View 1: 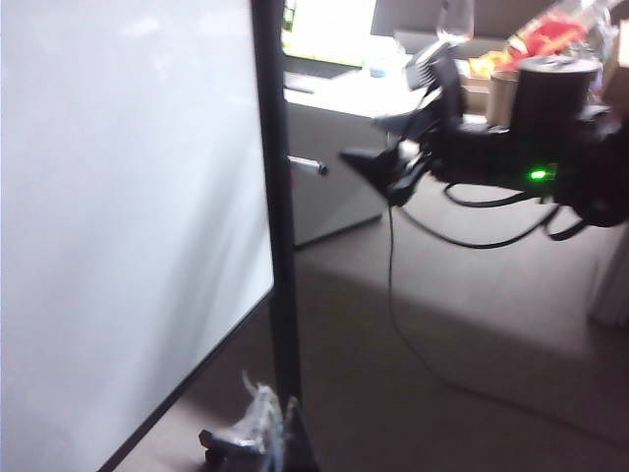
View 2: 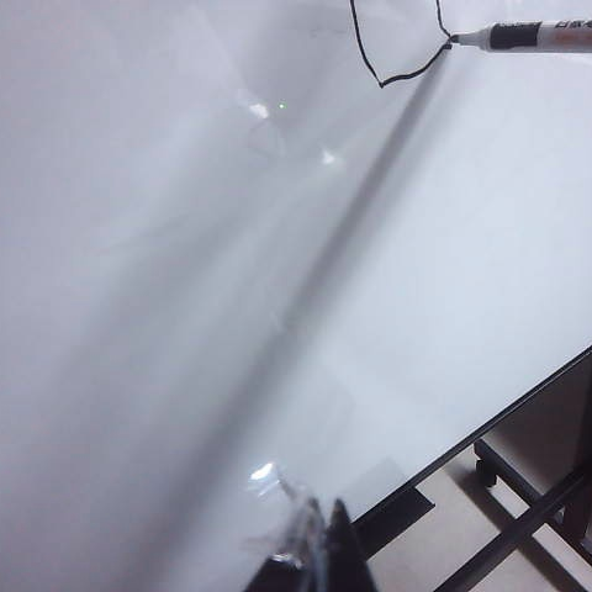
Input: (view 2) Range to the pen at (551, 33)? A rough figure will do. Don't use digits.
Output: twenty-seven centimetres
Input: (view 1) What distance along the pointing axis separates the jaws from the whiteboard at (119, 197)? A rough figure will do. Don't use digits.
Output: twenty-six centimetres
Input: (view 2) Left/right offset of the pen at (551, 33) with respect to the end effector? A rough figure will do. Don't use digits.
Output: right nine centimetres
